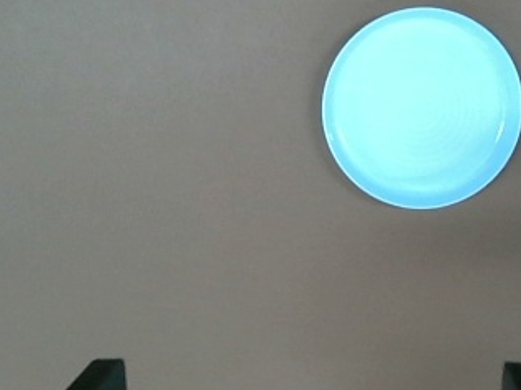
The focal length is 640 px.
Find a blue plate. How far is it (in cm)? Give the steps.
Position in the image: (423, 92)
Endpoints: (352, 179), (493, 37)
Span in the image = √((493 − 352)² + (179 − 37)²) = 200 px
Actual span ≈ 18.5 cm
Distance from the camera = focal length × actual span ÷ span in the image = 640 × 18.5 ÷ 200 = 59.2 cm
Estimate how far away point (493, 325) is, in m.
0.634
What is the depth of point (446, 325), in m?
0.634
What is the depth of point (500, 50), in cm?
58.6
